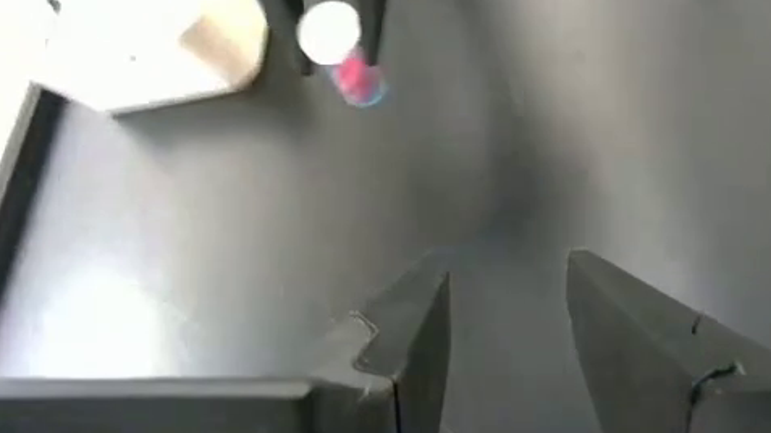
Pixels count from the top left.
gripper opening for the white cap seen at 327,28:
2.6 centimeters.
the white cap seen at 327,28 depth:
22.1 centimeters.
